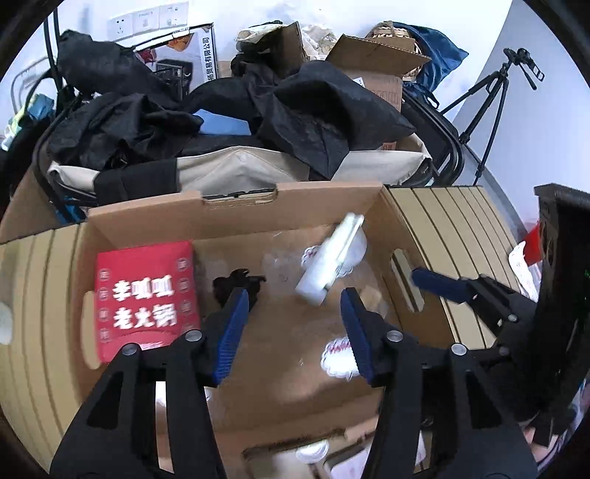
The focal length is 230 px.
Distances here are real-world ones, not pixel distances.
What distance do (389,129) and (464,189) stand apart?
0.987 feet

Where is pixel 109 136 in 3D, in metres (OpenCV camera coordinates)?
(-0.290, -0.155, 0.243)

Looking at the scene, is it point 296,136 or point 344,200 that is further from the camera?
point 296,136

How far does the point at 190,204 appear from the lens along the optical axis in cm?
18.3

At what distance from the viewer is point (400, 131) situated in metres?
0.279

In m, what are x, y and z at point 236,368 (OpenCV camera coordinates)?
(-0.050, 0.119, 0.172)

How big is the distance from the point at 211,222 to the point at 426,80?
78.8cm

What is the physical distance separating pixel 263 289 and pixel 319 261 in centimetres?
6.1

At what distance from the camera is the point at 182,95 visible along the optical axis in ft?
1.552

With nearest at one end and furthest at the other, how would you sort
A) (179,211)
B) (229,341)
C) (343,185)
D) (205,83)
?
(229,341) < (179,211) < (343,185) < (205,83)

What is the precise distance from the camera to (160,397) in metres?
0.140

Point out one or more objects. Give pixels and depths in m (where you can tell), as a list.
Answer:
- tripod (483, 115)
- red box (144, 295): 0.156 m
- white bottle (330, 258): 0.218 m
- open cardboard box (236, 210): 0.206 m

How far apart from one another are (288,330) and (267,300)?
3.5cm

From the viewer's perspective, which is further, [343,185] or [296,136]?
[296,136]

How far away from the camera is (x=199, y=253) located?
22.0 centimetres

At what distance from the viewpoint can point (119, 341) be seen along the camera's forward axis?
129 mm

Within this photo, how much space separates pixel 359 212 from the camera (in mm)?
256

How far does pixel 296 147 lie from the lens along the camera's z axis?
0.899 ft
